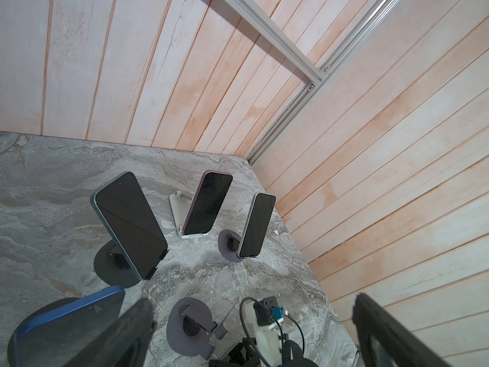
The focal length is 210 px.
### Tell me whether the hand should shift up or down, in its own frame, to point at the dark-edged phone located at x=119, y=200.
Down.

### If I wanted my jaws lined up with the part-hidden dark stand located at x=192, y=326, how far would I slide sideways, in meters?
0.103 m to the left.

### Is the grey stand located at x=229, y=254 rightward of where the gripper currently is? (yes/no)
No.

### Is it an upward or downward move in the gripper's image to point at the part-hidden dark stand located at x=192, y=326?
Down.

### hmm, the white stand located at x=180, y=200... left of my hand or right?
Left.

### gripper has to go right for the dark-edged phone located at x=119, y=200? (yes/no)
No.

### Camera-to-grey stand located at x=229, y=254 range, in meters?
0.507 m.

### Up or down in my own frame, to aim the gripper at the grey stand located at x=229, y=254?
Down.

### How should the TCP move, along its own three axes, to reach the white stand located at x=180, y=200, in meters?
0.168 m to the left / 0.156 m down / 0.370 m forward.

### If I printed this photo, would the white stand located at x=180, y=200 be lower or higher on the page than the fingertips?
Higher.

